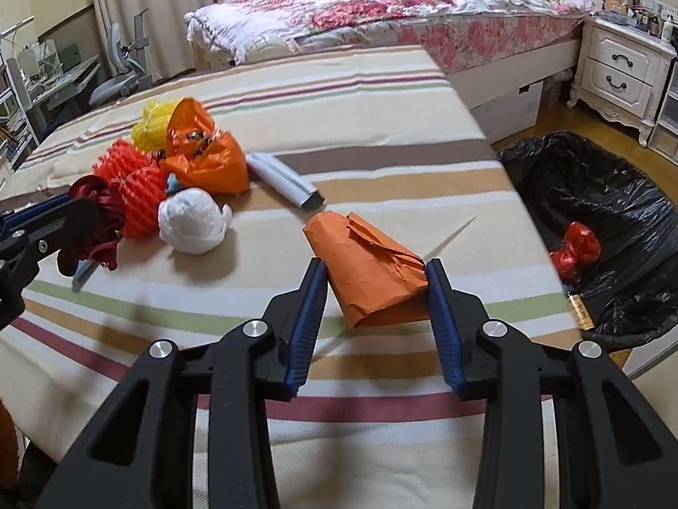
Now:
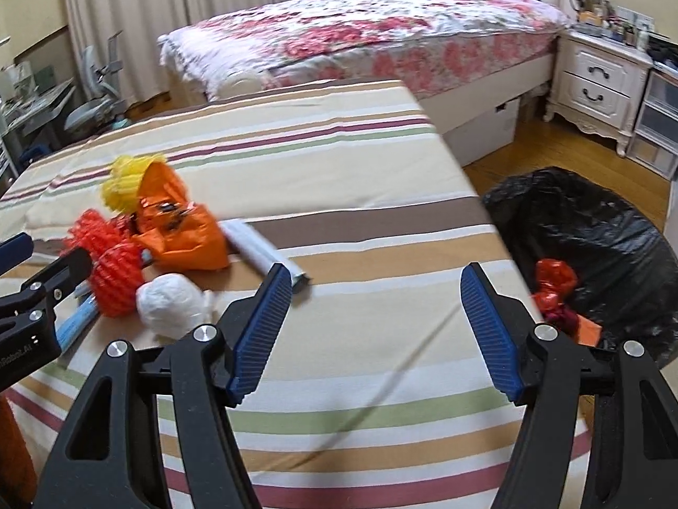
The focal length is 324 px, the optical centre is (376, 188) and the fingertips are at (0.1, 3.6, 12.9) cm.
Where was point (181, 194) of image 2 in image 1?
[209, 126]
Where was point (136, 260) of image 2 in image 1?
[161, 182]
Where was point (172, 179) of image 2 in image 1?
[201, 113]
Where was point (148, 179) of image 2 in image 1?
[178, 115]
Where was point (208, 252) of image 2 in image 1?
[231, 173]
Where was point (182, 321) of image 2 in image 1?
[199, 229]
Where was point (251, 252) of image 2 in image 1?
[272, 175]
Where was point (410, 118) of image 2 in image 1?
[428, 75]
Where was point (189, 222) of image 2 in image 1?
[214, 147]
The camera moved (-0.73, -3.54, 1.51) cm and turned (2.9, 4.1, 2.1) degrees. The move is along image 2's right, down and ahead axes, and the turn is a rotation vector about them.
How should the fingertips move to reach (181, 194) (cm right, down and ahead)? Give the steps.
Same point in image 1: (209, 126)
Lens distortion: too large to triangulate
Depth ≈ 19.4 cm
Right of the camera ≈ -13.5 cm
Down from the camera ≈ 0.4 cm
Offset = (right, down, depth) − fingertips = (-13.5, 0.4, 19.4) − (0.1, 3.6, 12.9) = (-13.6, -3.2, 6.5) cm
Between the fingers? no
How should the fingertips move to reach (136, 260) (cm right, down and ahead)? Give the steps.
Same point in image 1: (161, 182)
Lens distortion: too large to triangulate
Depth ≈ 16.2 cm
Right of the camera ≈ -15.5 cm
Down from the camera ≈ 4.6 cm
Offset = (right, down, depth) − fingertips = (-15.5, 4.6, 16.2) − (0.1, 3.6, 12.9) = (-15.6, 1.0, 3.3) cm
Between the fingers? no
